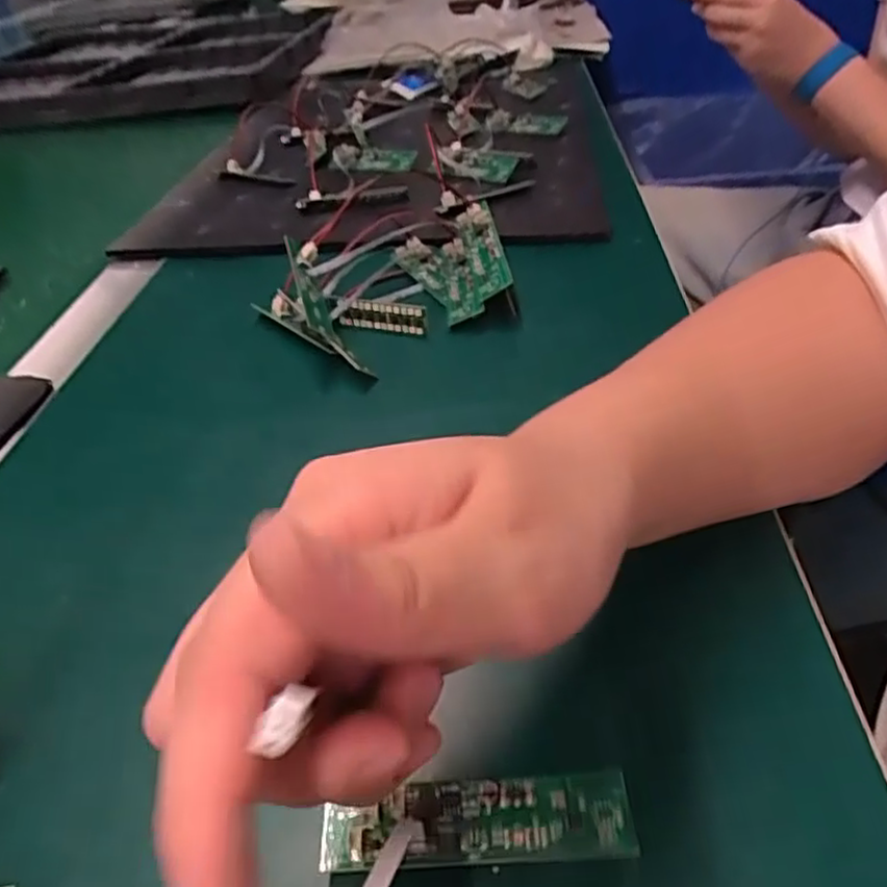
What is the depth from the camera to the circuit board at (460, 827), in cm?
19.9
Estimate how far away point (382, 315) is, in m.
0.414
